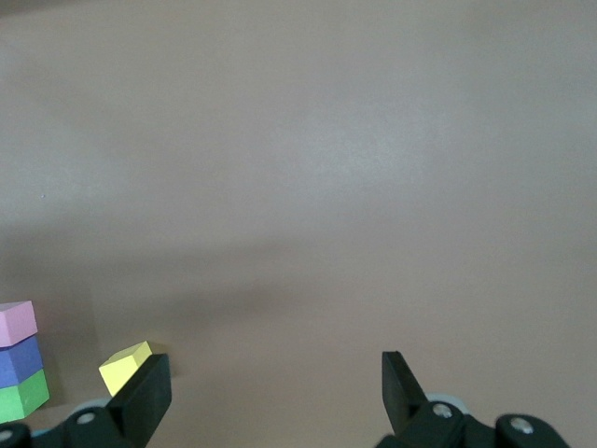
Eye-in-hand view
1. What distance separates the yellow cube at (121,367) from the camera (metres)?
0.594 metres.
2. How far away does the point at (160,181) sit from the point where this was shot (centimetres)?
62.9 centimetres.
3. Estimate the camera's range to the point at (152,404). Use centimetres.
13.2 centimetres.
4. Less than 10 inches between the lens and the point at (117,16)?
No.
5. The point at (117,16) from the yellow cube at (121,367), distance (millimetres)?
590 millimetres.
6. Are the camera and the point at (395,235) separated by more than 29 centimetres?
Yes.
